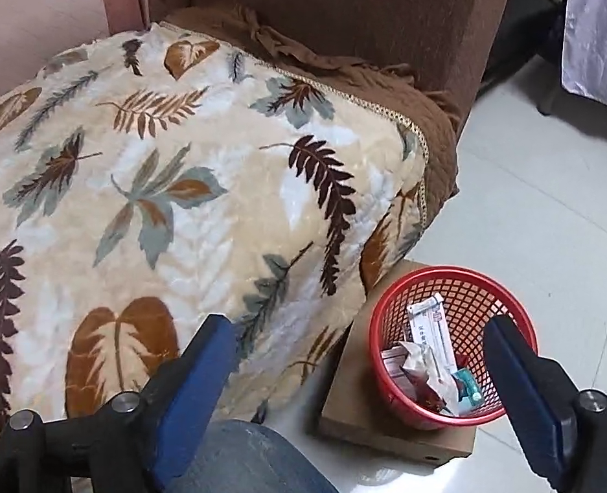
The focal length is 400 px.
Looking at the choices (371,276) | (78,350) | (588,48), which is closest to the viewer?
(78,350)

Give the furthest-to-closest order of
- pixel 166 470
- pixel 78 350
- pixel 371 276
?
1. pixel 371 276
2. pixel 78 350
3. pixel 166 470

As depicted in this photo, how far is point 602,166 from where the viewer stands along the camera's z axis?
122.0 centimetres

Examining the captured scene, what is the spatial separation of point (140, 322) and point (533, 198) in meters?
1.147

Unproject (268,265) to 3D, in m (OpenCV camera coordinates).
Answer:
(-0.033, 0.018, 0.378)

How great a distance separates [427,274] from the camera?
0.488m

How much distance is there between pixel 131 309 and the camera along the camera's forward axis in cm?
32.5

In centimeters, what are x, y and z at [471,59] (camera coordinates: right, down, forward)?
(27.3, -30.9, 56.4)

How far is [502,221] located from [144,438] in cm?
109.5

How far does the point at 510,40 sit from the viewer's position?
1157mm

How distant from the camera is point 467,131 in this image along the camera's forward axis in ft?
4.209

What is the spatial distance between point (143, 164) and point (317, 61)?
33.3 centimetres

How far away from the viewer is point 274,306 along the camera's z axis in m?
0.398

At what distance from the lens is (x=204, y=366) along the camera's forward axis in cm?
10.4

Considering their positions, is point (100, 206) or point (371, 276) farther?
point (371, 276)

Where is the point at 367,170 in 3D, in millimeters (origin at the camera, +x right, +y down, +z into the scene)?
(75, -90, 461)

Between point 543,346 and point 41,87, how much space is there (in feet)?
3.806

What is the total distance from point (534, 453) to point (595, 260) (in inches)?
44.74

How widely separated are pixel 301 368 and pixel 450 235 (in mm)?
623

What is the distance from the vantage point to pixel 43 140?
1.578 ft

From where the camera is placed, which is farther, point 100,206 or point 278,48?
point 278,48

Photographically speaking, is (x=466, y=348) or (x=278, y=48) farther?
(x=278, y=48)

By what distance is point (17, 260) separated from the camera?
0.343 meters
